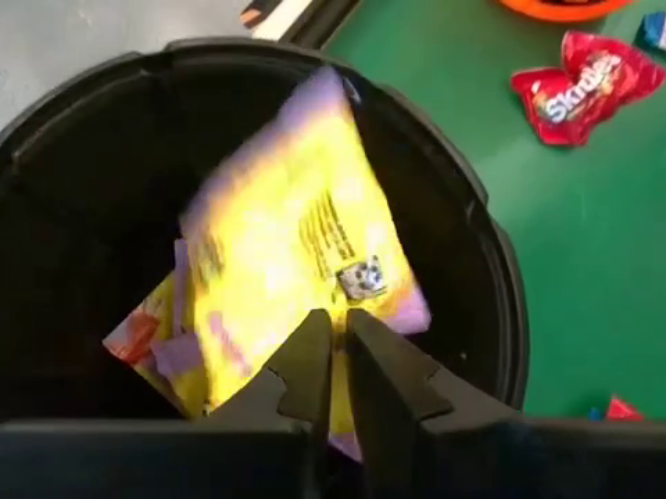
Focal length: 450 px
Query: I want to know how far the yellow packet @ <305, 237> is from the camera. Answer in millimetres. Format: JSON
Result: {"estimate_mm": 130}
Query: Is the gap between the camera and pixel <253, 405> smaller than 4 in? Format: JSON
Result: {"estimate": true}
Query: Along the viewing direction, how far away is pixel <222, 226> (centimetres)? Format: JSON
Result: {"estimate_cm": 15.5}
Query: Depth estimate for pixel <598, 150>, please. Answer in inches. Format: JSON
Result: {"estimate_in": 12.7}
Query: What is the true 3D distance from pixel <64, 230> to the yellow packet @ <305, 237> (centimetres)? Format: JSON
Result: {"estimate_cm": 10.7}
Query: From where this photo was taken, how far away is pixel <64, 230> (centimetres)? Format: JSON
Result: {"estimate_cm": 17.0}
